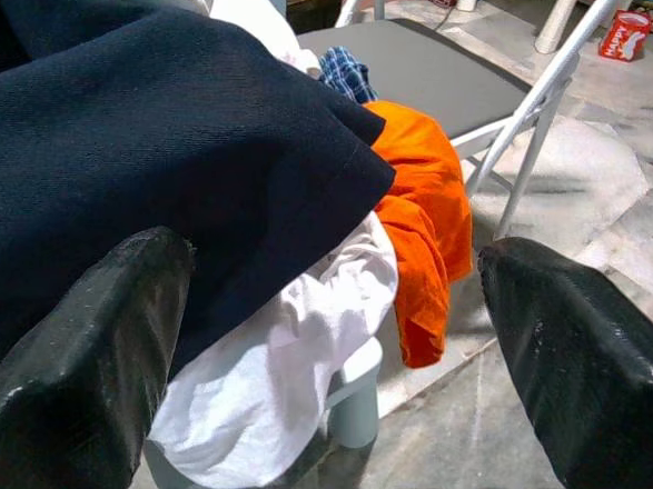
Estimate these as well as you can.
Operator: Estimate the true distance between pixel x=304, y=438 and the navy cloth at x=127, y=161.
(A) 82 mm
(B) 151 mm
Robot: B
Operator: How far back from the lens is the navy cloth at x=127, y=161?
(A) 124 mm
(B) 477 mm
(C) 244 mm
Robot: A
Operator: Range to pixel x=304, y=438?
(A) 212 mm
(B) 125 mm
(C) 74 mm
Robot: A
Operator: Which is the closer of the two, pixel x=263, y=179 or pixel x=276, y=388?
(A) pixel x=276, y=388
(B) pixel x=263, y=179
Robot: B
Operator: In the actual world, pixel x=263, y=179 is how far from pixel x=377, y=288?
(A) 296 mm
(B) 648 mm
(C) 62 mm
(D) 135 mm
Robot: D
